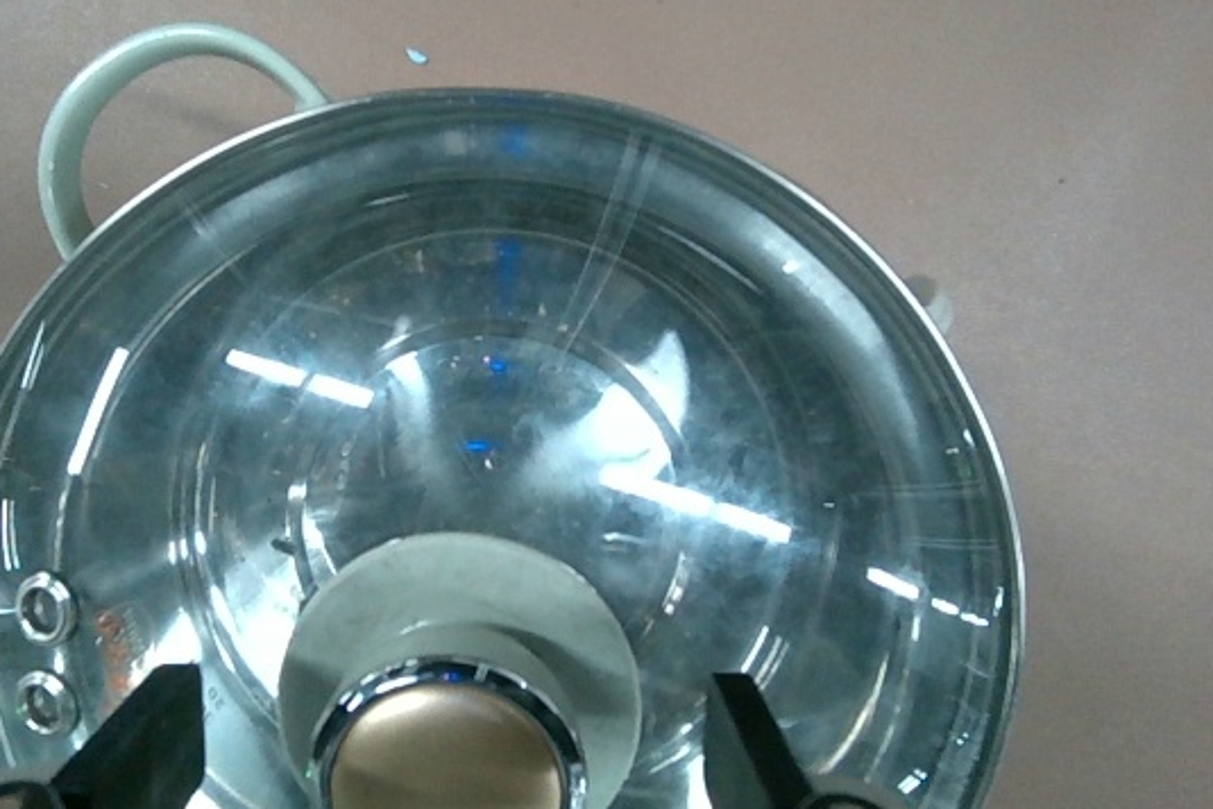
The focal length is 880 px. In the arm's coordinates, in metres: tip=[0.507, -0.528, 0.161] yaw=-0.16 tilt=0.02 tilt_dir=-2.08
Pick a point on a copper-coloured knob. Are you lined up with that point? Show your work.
Copper-coloured knob: pixel (452, 782)
Where the gripper would land: (455, 720)
Offset right in the image: about 0.001 m
Offset up in the image: about 0.003 m
Image right, in the arm's axes = (cos(yaw), sin(yaw)) = (cos(-0.16), sin(-0.16)) = (0.987, -0.159)
Image up, in the arm's axes = (-sin(yaw), cos(yaw)) = (0.159, 0.987)
Move = offset right * image right + offset up * image up = 0.001 * (0.987, -0.159) + 0.003 * (0.159, 0.987) = (0.001, 0.003) m
New position = tip + move = (0.507, -0.528) + (0.001, 0.003) = (0.508, -0.525) m
Length of the move = sqrt(0.001^2 + 0.003^2) = 0.003 m
Lined up (within 0.02 m)? 0.003 < 0.02, so yes
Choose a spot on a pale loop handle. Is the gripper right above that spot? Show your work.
Pale loop handle: pixel (114, 69)
Where the gripper would land: (455, 720)
Offset right in the image: about -0.074 m
Offset up in the image: about 0.130 m
Image right, in the arm's axes = (cos(yaw), sin(yaw)) = (cos(-0.16), sin(-0.16)) = (0.987, -0.159)
Image up, in the arm's axes = (-sin(yaw), cos(yaw)) = (0.159, 0.987)
Move = offset right * image right + offset up * image up = -0.074 * (0.987, -0.159) + 0.130 * (0.159, 0.987) = (-0.052, 0.140) m
New position = tip + move = (0.507, -0.528) + (-0.052, 0.140) = (0.455, -0.388) m
Length of the move = sqrt((-0.052)^2 + 0.140^2) = 0.149 m
Lined up (within 0.02 m)? 0.149 >= 0.02, so no
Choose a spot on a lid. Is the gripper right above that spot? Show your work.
Lid: pixel (459, 379)
Where the gripper would land: (455, 720)
Offset right in the image: about -0.001 m
Offset up in the image: about 0.060 m
Image right, in the arm's axes = (cos(yaw), sin(yaw)) = (cos(-0.16), sin(-0.16)) = (0.987, -0.159)
Image up, in the arm's axes = (-sin(yaw), cos(yaw)) = (0.159, 0.987)
Move = offset right * image right + offset up * image up = -0.001 * (0.987, -0.159) + 0.060 * (0.159, 0.987) = (0.009, 0.059) m
New position = tip + move = (0.507, -0.528) + (0.009, 0.059) = (0.516, -0.469) m
Length of the move = sqrt(0.009^2 + 0.059^2) = 0.060 m
Lined up (within 0.02 m)? 0.060 >= 0.02, so no
